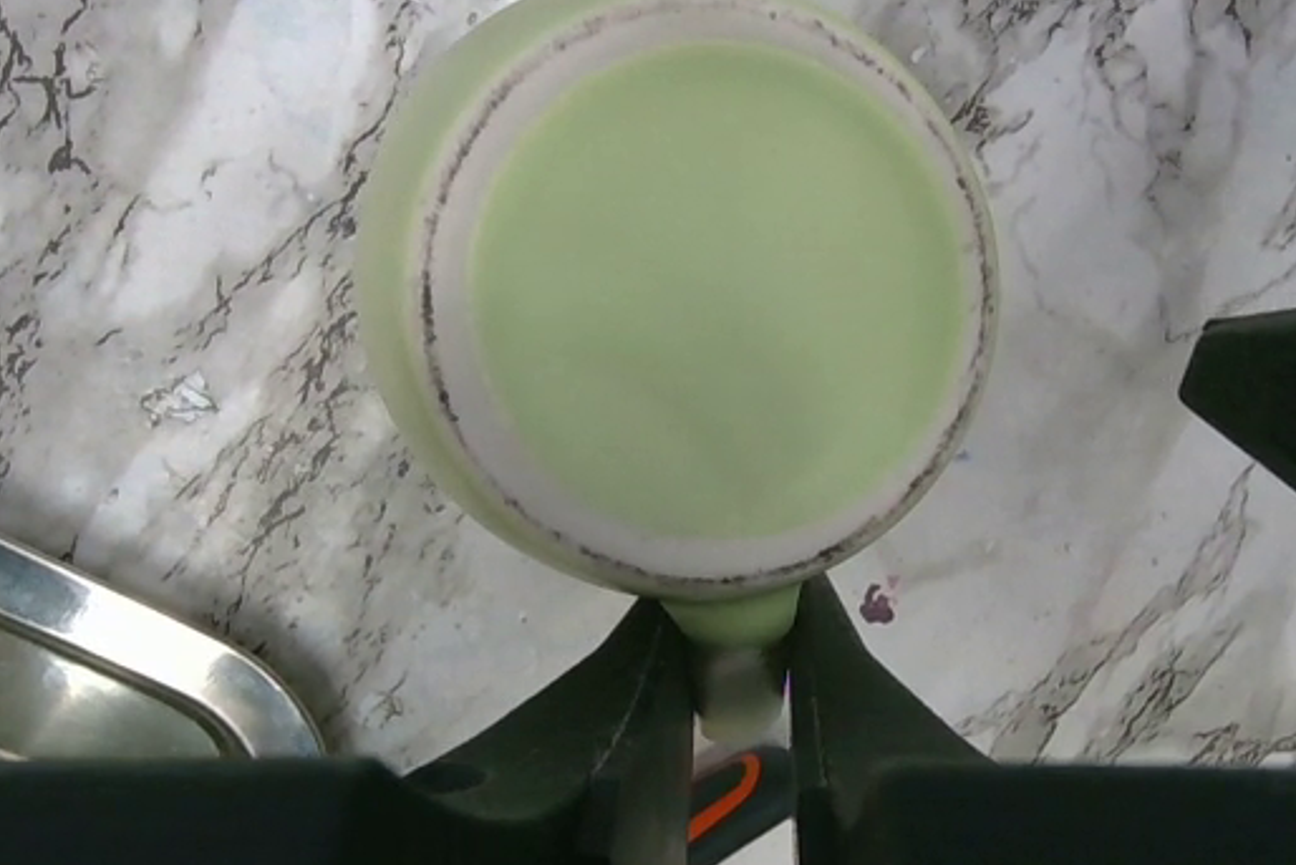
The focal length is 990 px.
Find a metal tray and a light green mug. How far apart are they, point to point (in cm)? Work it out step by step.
Metal tray: pixel (89, 674), depth ≈ 17.9 cm
Light green mug: pixel (676, 250), depth ≈ 9.2 cm
Difference across the image ≈ 13.2 cm
Depth difference = 17.9 − 9.2 = 8.7 cm
Total distance = √(difference across the image² + depth difference²) = √(13.2² + 8.7²) = 15.8 cm
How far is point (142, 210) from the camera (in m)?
0.17
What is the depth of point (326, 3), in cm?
16.7
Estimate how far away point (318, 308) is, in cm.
17.7
